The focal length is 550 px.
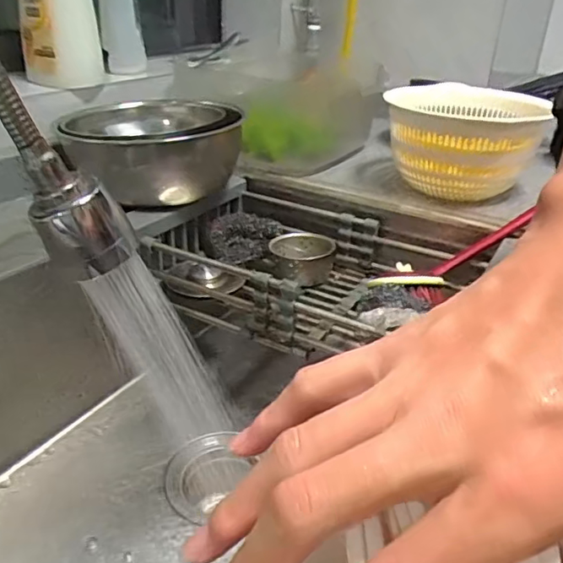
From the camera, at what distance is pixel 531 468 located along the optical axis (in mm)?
148

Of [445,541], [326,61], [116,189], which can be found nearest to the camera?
[445,541]

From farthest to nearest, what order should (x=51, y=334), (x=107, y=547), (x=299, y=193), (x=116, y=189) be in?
(x=299, y=193) → (x=116, y=189) → (x=51, y=334) → (x=107, y=547)

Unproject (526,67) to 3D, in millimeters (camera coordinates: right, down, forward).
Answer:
(541, -474, 1232)

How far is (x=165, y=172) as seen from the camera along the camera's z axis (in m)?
0.578

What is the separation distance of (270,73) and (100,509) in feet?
2.531

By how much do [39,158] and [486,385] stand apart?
0.245 m

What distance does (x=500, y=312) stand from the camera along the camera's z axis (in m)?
0.178

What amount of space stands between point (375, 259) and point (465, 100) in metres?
0.250

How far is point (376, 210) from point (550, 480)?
50.6 centimetres

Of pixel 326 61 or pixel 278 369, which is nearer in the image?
pixel 278 369

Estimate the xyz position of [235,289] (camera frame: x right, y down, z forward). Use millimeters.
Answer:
(-48, 8, 584)

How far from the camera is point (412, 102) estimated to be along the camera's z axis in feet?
2.269

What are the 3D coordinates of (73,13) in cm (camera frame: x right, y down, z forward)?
(-24.4, -31.4, 65.0)

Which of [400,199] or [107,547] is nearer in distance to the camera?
[107,547]

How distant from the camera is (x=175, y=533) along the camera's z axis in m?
0.465

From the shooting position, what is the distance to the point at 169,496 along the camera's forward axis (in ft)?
1.614

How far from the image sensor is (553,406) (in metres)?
0.153

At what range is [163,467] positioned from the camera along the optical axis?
1.709 feet

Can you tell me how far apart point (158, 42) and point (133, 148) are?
0.463m

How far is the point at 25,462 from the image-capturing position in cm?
51.4

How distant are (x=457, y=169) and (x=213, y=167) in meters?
0.269

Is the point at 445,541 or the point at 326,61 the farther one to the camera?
the point at 326,61
